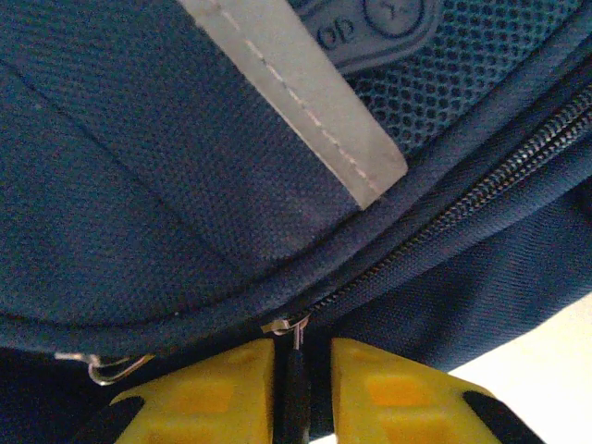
- nearest to cam (the spot at (490, 322)|the zip at (444, 217)): zip at (444, 217)
- camera-to-spot at (236, 227) distance (millimetres): 61
- the spot at (249, 391) camera distance (millimetres): 66
- farther from camera (the spot at (558, 359) vs the spot at (266, 296)): spot at (558, 359)
